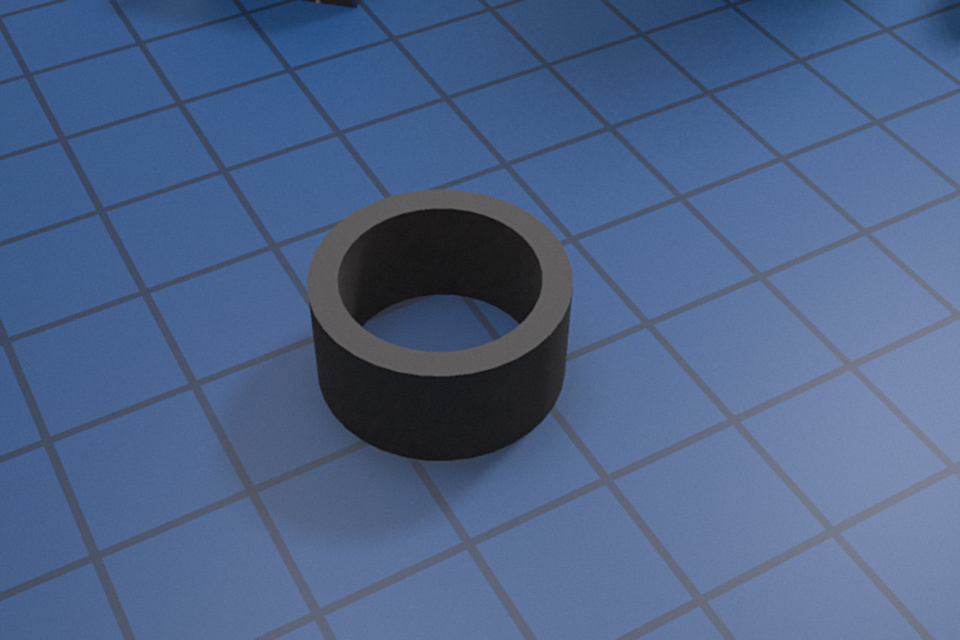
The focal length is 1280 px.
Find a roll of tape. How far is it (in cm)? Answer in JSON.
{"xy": [440, 262], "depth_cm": 52.3}
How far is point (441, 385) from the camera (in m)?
0.445
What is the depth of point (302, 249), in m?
0.555
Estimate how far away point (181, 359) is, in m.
0.510
